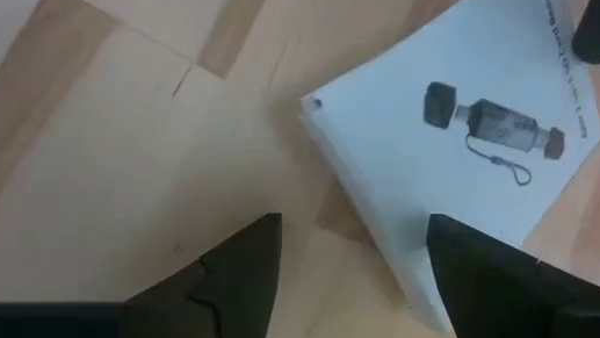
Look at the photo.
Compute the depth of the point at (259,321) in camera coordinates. 83 mm
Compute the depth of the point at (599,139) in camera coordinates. 163 mm
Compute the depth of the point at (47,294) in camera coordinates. 92 mm
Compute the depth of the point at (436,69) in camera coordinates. 121 mm
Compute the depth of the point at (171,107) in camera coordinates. 99 mm
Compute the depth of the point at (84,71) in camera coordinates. 91 mm
